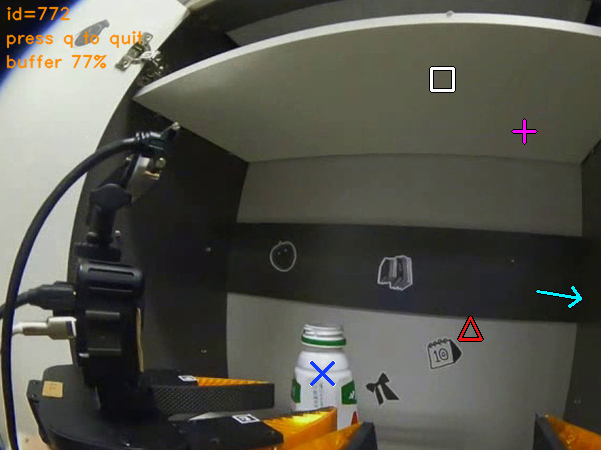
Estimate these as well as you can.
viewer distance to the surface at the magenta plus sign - 28.8 centimeters
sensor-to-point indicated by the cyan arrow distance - 26.6 centimeters
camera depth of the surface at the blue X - 25.1 centimeters
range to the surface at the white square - 24.9 centimeters
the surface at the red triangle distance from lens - 32.6 centimeters
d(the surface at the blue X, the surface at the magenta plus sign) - 33.1 centimeters
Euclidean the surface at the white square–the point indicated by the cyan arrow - 30.1 centimeters
